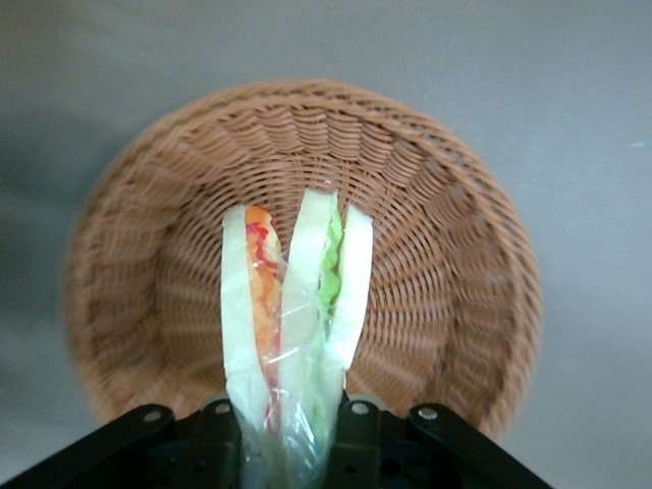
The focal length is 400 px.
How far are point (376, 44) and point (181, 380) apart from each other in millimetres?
273

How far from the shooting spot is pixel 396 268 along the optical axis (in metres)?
0.270

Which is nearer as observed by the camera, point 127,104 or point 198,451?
point 198,451

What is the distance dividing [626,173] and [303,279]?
26.4cm

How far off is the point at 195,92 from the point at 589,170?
275 millimetres

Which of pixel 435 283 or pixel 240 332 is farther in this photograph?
pixel 435 283

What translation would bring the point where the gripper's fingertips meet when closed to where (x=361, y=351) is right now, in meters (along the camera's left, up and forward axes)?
(-0.036, -0.022, 0.125)

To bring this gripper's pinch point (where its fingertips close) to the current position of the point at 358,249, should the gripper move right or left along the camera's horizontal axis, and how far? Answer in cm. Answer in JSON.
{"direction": "right", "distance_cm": 2.2}

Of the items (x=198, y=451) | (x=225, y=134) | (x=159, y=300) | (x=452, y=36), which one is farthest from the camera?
(x=159, y=300)

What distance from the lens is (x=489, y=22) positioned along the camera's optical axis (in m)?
0.253

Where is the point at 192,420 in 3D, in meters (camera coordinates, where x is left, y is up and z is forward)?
(0.039, -0.049, 0.113)

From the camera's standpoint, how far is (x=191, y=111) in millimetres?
217

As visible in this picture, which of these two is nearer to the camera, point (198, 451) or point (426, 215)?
point (198, 451)

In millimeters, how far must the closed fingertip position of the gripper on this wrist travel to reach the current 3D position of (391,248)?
128

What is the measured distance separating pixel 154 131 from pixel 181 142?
0.050 ft

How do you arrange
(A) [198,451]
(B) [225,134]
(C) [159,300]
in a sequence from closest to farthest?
(A) [198,451], (B) [225,134], (C) [159,300]

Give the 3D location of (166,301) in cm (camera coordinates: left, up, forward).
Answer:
(11.8, -3.7, 28.7)

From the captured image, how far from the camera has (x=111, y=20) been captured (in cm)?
25.8

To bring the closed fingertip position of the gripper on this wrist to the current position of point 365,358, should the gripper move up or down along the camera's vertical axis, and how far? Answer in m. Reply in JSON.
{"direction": "down", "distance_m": 0.027}

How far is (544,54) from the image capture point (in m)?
0.256

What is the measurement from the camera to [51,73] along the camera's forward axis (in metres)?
0.265

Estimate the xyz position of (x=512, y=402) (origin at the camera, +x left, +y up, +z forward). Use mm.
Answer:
(-115, -96, 245)

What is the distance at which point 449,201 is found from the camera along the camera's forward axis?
0.240 m

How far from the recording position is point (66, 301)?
0.803 ft

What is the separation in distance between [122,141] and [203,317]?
0.136 m

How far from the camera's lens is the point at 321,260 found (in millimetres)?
133
